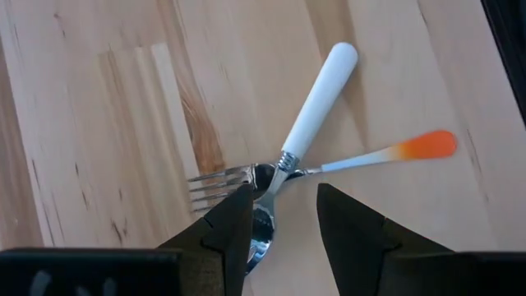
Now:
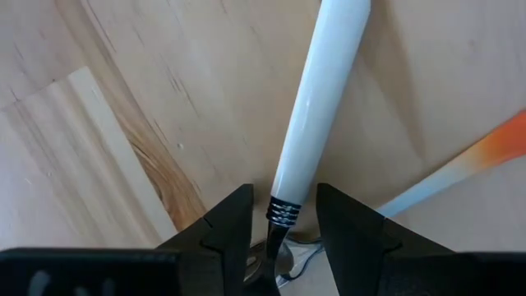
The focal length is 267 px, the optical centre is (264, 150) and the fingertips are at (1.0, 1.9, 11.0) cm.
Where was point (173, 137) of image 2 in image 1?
[211, 101]
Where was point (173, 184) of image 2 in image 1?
[202, 129]
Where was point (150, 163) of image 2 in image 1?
[190, 112]
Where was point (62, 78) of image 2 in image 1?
[146, 46]
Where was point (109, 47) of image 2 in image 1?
[184, 33]
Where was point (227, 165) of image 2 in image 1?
[243, 126]
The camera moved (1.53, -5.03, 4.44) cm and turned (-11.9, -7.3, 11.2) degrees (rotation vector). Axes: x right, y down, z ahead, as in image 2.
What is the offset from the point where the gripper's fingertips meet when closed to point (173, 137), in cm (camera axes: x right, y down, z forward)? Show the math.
In image 1: (211, 101)
Lens distortion: small
Without the rotation = (211, 101) rotated by (11.9, 7.3, -11.2) degrees = (229, 51)
Parallax in y = 51 − 137 = -86 px
Pixels from centre = 51 − 150 = -99 px
Depth = (focal length × move down − pixels from centre × move ahead) ÷ parallax = (267 × (-5.03) − (-99) × 4.44) ÷ (-86) = (-1343.01 − (-439.56)) ÷ (-86) = -903.45 ÷ (-86) = 10.5 cm
Right of the camera = (x − centre x) × depth ÷ focal length = (173 − 264) × 10.5 ÷ 267 = -3.6 cm
Down from the camera = (y − centre y) × depth ÷ focal length = (137 − 150) × 10.5 ÷ 267 = -0.5 cm
From the fingertips = (right, down, depth) − fingertips = (-3.6, -0.5, 10.5) − (1.0, 1.9, 11.0) = (-4.6, -2.4, -0.5) cm
Between the fingers? no
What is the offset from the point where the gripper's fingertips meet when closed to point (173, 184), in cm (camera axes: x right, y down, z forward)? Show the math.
In image 1: (202, 129)
Lens distortion: small
Without the rotation = (202, 129) rotated by (11.9, 7.3, -11.2) degrees = (227, 82)
Parallax in y = 82 − 184 = -102 px
Pixels from centre = 82 − 150 = -68 px
Depth = (focal length × move down − pixels from centre × move ahead) ÷ parallax = (267 × (-5.03) − (-68) × 4.44) ÷ (-102) = (-1343.01 − (-301.92)) ÷ (-102) = -1041.09 ÷ (-102) = 10.2 cm
Right of the camera = (x − centre x) × depth ÷ focal length = (173 − 264) × 10.2 ÷ 267 = -3.5 cm
Down from the camera = (y − centre y) × depth ÷ focal length = (184 − 150) × 10.2 ÷ 267 = 1.3 cm
From the fingertips = (right, down, depth) − fingertips = (-3.5, 1.3, 10.2) − (1.0, 1.9, 11.0) = (-4.5, -0.6, -0.8) cm
Between the fingers? maybe
